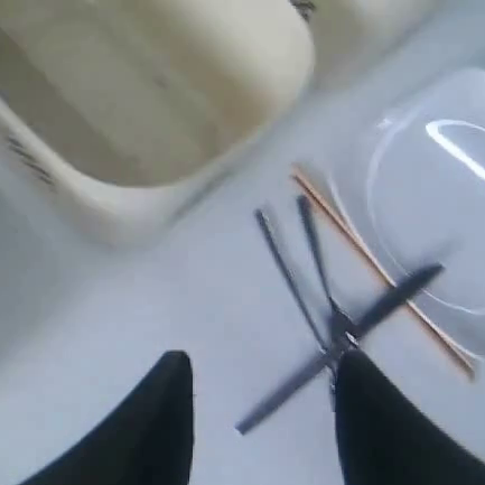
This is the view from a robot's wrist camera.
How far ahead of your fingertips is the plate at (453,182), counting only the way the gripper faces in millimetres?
Around 405 mm
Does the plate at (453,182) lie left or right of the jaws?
Right
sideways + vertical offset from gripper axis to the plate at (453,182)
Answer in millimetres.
Right 180 mm and down 55 mm
